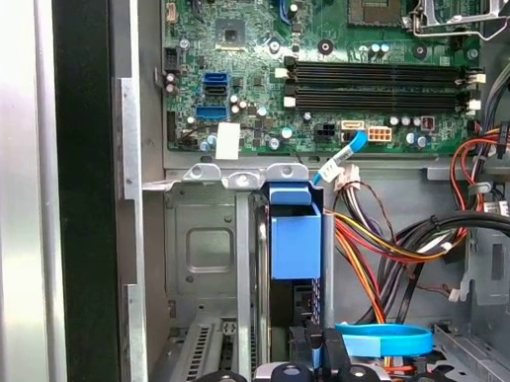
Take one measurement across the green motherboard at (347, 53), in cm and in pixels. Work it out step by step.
Real span ≈ 24.2 cm
Edge pixels: (164, 53), (477, 53)
Apparent span = 477 - 164 = 313 px
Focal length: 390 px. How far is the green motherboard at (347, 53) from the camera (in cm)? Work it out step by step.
Distance from the camera = focal length × real span / apparent span = 390 × 24.2 / 313 = 30.2 cm
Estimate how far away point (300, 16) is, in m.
0.295
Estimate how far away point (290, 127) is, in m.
0.298
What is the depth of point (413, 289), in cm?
32.7
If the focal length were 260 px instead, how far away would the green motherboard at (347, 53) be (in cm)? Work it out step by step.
Distance from the camera = focal length × real span / apparent span = 260 × 24.2 / 313 = 20.1 cm
